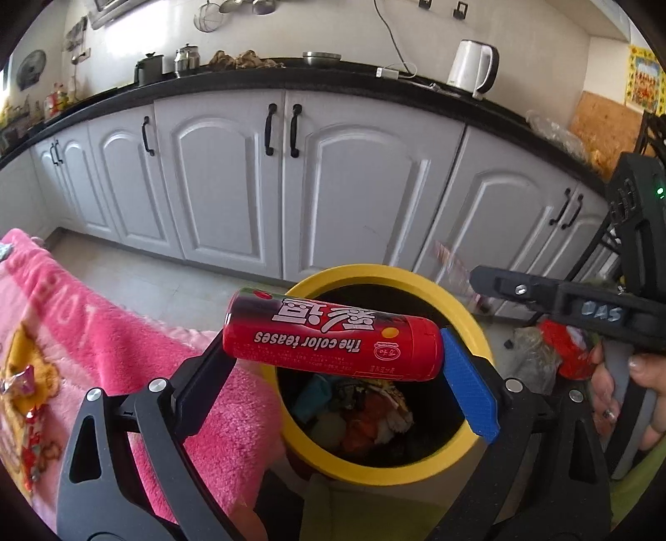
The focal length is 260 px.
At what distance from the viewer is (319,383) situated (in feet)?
1.327

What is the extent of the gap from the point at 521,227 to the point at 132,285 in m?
1.416

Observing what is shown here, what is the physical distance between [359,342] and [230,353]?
0.162 ft

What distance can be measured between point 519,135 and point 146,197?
108.4 centimetres

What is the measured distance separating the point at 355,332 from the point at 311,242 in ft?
2.098

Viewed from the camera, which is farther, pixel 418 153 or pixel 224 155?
pixel 224 155

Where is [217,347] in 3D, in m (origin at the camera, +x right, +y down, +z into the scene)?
(-0.044, 0.032, 0.088)

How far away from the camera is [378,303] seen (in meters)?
0.365

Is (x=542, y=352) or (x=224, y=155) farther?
(x=542, y=352)

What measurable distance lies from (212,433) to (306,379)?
0.294m

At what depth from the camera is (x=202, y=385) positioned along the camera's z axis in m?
0.071

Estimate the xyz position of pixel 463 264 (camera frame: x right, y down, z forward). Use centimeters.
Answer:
(38.6, -0.2, 68.8)

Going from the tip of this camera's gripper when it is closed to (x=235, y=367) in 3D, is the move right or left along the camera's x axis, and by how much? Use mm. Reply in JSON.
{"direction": "left", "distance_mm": 75}

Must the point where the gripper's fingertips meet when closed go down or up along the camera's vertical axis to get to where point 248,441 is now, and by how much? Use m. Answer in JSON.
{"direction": "down", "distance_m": 0.084}

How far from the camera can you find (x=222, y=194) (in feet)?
2.129

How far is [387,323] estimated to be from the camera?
99 millimetres

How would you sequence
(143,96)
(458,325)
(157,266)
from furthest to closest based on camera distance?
(157,266)
(143,96)
(458,325)

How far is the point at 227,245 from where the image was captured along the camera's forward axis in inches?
30.64

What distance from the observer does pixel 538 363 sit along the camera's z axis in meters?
0.616

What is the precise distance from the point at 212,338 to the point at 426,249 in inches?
23.79

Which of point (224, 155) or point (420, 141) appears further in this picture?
point (224, 155)

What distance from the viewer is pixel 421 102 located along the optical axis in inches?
16.17

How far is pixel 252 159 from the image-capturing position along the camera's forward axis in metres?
0.567

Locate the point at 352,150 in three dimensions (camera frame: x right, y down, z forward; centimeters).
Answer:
(4.3, -25.1, 52.3)

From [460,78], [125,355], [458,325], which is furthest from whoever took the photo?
[460,78]

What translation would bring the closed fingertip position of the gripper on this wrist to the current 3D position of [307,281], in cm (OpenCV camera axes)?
(-3.0, -1.5, 18.0)

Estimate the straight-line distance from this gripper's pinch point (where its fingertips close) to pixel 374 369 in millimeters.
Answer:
42
